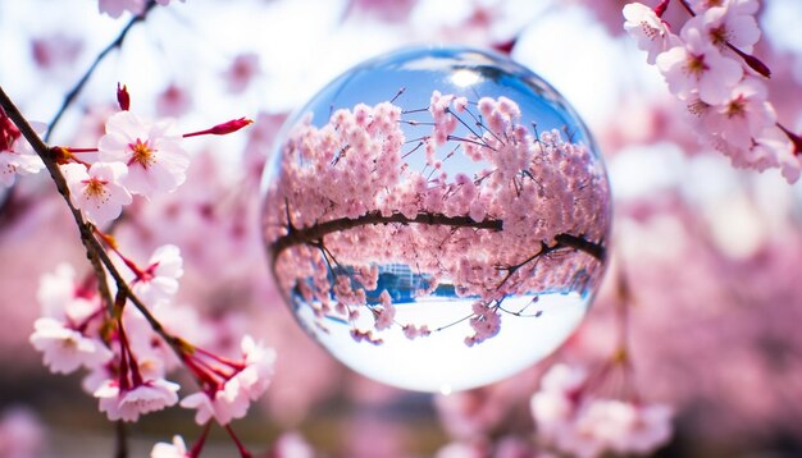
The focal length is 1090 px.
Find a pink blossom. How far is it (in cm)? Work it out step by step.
Pixel: (232, 384)
Endpoints: (195, 416), (272, 349)
Apparent size = sqrt((272 - 195)**2 + (416 - 349)**2) = 102 px
True size ~ 2.5 cm
Distance from the camera = focal length * true size / apparent size = 1090 * 2.5 / 102 = 26.7 cm
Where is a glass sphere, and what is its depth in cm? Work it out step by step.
Pixel: (436, 219)
Endpoints: (267, 173), (602, 262)
Apparent size = sqrt((602 - 267)**2 + (262 - 173)**2) = 347 px
True size ~ 8.2 cm
Distance from the camera = focal length * true size / apparent size = 1090 * 8.2 / 347 = 25.8 cm
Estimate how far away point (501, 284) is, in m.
0.255
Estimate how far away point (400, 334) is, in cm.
25.9
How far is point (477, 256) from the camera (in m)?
0.252
